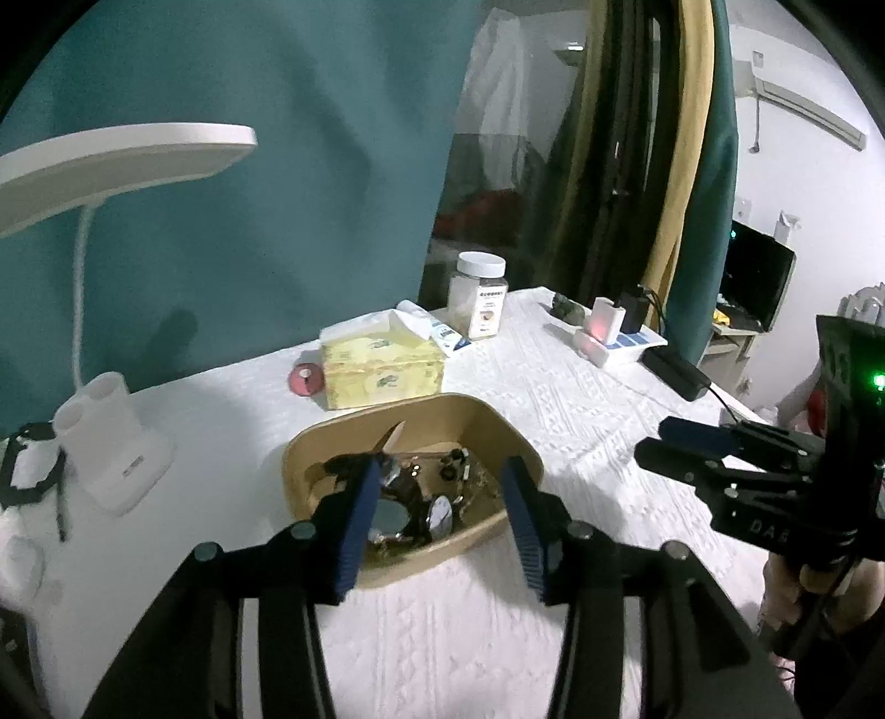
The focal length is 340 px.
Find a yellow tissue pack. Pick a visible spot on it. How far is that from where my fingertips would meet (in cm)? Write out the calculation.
Where the fingertips would meet: pixel (438, 465), depth: about 13.1 cm
Yellow tissue pack: pixel (376, 368), depth: about 31.4 cm
Ahead = object depth - fingertip depth = 31.4 - 13.1 = 18.3 cm
Right of the fingertips: about -5.8 cm
Down from the fingertips: about -4.3 cm
Total distance = sqrt(ahead^2 + right^2 + down^2) = sqrt(18.3^2 + (-5.8)^2 + (-4.3)^2) = 19.7 cm
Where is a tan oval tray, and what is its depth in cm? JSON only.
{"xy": [441, 423], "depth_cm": 29.0}
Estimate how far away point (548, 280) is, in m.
1.237
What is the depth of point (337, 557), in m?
0.069
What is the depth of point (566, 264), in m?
1.162
